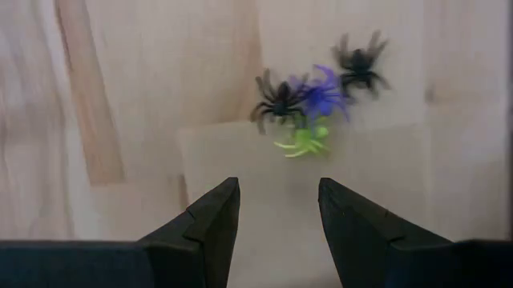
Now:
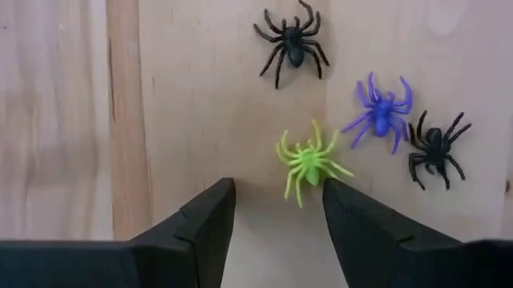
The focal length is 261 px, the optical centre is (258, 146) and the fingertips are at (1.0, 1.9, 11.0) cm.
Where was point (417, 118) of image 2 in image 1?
[339, 41]
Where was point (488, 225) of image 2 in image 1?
[418, 131]
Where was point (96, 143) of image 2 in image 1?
[59, 98]
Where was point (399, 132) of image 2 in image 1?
[326, 55]
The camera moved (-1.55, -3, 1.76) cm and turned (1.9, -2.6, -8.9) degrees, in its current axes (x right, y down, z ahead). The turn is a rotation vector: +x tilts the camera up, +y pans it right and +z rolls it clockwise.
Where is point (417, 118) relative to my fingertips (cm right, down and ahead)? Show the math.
Match in image 1: (339, 41)
Lens distortion: small
With the camera's turn undone = (339, 41) rotated by (-1.9, 2.6, 8.9) degrees = (366, 64)
Parallax in y = 64 − 118 = -54 px
Pixels from centre = 64 − 146 = -82 px
Depth = (focal length × move down − pixels from centre × move ahead) ÷ parallax = (261 × (-3) − (-82) × 1.76) ÷ (-54) = (-783 − (-144.32)) ÷ (-54) = -638.68 ÷ (-54) = 11.8 cm
Right of the camera = (x − centre x) × depth ÷ focal length = (417 − 258) × 11.8 ÷ 261 = 7.2 cm
Down from the camera = (y − centre y) × depth ÷ focal length = (118 − 146) × 11.8 ÷ 261 = -1.3 cm
Offset = (right, down, depth) − fingertips = (7.2, -1.3, 11.8) − (1.0, 1.9, 11.0) = (6.2, -3.2, 0.8) cm
Would closing now pinch that exact spot? no
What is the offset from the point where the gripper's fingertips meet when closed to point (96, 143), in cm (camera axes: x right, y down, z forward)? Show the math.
Match in image 1: (59, 98)
Lens distortion: small
With the camera's turn undone = (59, 98) rotated by (-1.9, 2.6, 8.9) degrees = (87, 80)
Parallax in y = 80 − 143 = -63 px
Pixels from centre = 80 − 146 = -66 px
Depth = (focal length × move down − pixels from centre × move ahead) ÷ parallax = (261 × (-3) − (-66) × 1.76) ÷ (-63) = (-783 − (-116.16)) ÷ (-63) = -666.84 ÷ (-63) = 10.6 cm
Right of the camera = (x − centre x) × depth ÷ focal length = (96 − 258) × 10.6 ÷ 261 = -6.6 cm
Down from the camera = (y − centre y) × depth ÷ focal length = (143 − 146) × 10.6 ÷ 261 = -0.1 cm
Offset = (right, down, depth) − fingertips = (-6.6, -0.1, 10.6) − (1.0, 1.9, 11.0) = (-7.6, -2.0, -0.4) cm
Would closing now pinch that exact spot? no
